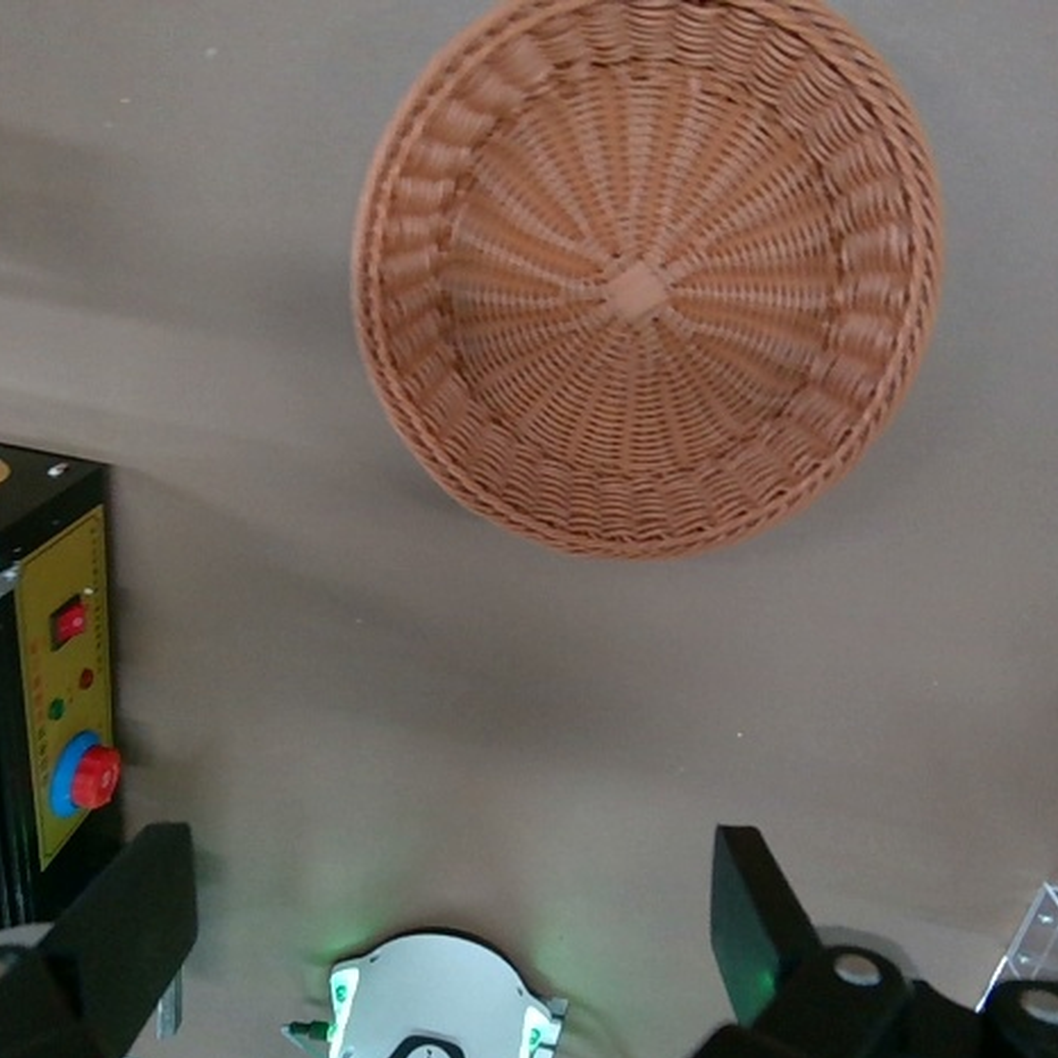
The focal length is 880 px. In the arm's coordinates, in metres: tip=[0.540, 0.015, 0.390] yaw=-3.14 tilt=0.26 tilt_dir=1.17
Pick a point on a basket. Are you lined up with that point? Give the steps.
Basket: pixel (648, 250)
Going straight down, the gripper lands at: (567, 390)
Gap right in the picture ≈ 0.043 m
Gap up in the picture ≈ 0.077 m
Picture right, in the arm's axes = (cos(yaw), sin(yaw)) = (cos(-3.14), sin(-3.14)) = (-1.000, -0.002)
Picture up, in the arm's axes = (-sin(yaw), cos(yaw)) = (0.002, -1.000)
Move = gap right × picture right + gap up × picture up = 0.043 × (-1.000, -0.002) + 0.077 × (0.002, -1.000) = (-0.043, -0.077) m
Target = tip + move = (0.540, 0.015) + (-0.043, -0.077) = (0.497, -0.062) m
Distance to move = √((-0.043)² + (-0.077)²) = 0.088 m
Lined up (within 0.02 m)? 0.088 ≥ 0.02, so no
